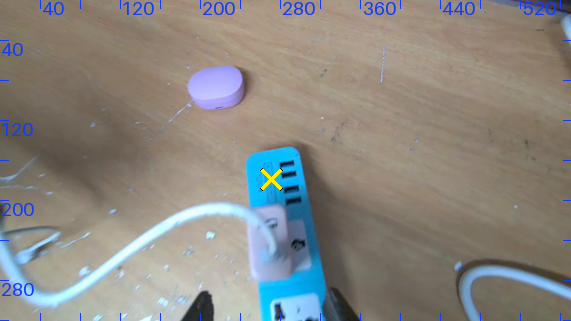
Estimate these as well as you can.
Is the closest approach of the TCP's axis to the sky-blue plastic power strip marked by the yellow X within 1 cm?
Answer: No.
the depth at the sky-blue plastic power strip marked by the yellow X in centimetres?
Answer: 21.1 cm.
